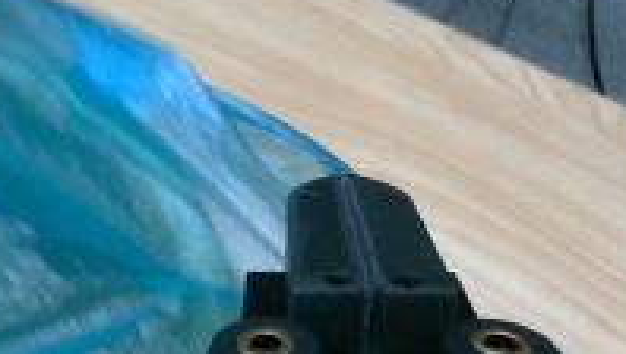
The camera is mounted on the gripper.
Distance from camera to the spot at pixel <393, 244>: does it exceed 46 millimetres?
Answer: yes
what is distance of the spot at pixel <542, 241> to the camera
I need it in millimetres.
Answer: 357 millimetres
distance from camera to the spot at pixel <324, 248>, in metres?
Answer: 0.089 metres
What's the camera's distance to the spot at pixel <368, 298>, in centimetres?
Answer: 7.9 centimetres
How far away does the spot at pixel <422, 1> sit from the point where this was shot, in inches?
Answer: 59.0 inches
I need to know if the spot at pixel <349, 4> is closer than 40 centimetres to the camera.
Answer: no
